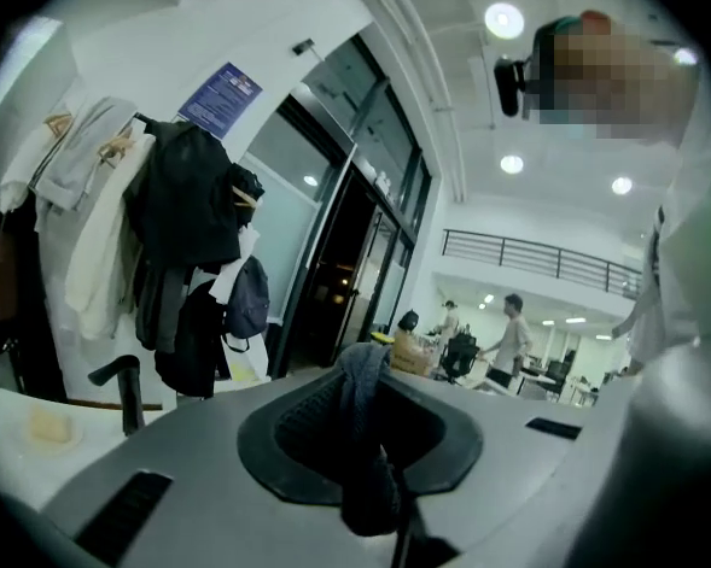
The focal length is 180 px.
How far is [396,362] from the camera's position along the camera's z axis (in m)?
3.215

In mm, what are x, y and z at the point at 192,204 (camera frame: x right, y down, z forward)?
(-527, -256, 443)

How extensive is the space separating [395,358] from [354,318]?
1.279 meters

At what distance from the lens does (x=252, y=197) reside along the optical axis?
0.686 meters

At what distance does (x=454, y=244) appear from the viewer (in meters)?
4.742

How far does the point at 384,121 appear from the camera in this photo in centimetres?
234.5

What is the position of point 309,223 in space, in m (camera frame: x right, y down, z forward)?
(-0.462, -0.609, 1.755)

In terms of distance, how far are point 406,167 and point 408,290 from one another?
2563 mm

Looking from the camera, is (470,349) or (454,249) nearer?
(470,349)

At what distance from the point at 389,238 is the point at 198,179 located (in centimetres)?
289.9

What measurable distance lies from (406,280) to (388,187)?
2064 millimetres

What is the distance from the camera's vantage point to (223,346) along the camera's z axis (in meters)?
0.716

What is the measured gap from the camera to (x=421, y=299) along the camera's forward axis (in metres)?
4.277

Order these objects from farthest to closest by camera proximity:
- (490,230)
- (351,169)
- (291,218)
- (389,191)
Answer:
(490,230), (389,191), (351,169), (291,218)

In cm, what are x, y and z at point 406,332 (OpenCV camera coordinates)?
(97.2, 93.0, 337.5)

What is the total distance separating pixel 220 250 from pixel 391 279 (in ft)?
10.430

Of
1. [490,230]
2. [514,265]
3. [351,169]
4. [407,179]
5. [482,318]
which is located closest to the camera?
[351,169]

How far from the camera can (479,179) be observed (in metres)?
4.012

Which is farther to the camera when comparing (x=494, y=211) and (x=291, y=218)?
(x=494, y=211)

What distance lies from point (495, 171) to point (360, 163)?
4.127 metres

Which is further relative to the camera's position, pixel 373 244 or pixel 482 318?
pixel 482 318

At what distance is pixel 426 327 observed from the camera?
14.726 ft

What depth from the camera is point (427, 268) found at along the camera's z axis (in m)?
4.216
